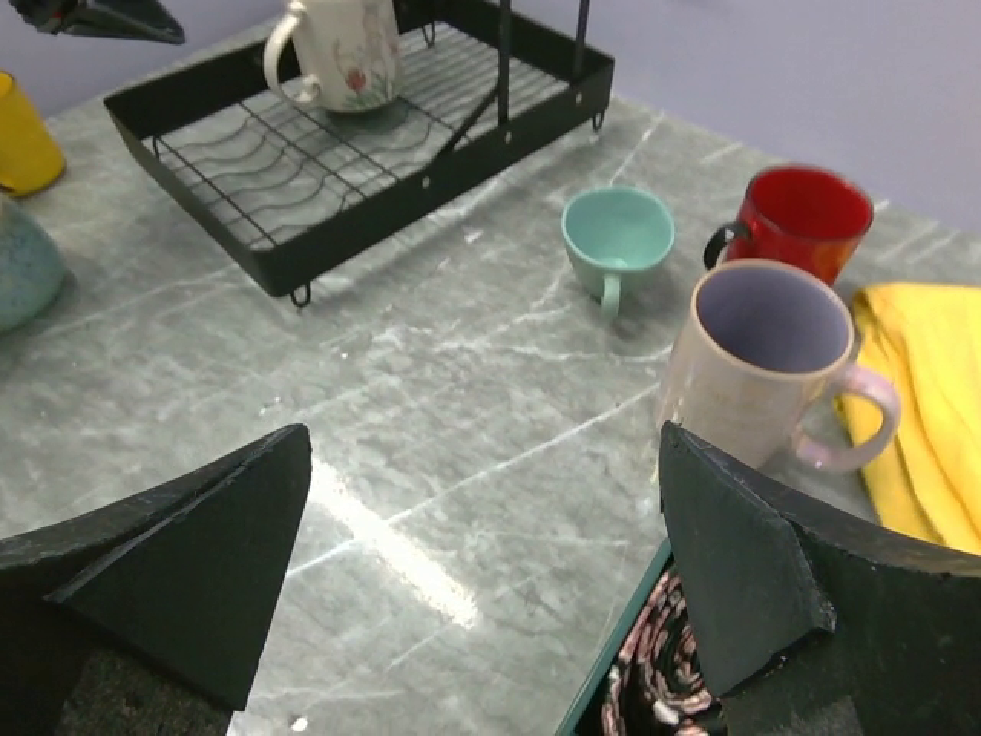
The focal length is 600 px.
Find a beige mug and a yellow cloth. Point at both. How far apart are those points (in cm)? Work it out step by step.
Beige mug: at (764, 344), depth ≈ 37.7 cm
Yellow cloth: at (921, 328), depth ≈ 42.5 cm
Gap across the image ≈ 13.6 cm
Depth gap = 42.5 − 37.7 = 4.8 cm
Total distance = √(gap across the image² + depth gap²) = √(13.6² + 4.8²) = 14.4 cm
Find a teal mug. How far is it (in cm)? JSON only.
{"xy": [618, 229], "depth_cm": 49.5}
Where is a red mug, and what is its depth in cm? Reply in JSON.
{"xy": [805, 218], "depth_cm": 47.4}
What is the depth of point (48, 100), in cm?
69.3
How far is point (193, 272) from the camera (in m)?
0.52
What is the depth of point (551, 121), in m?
0.57
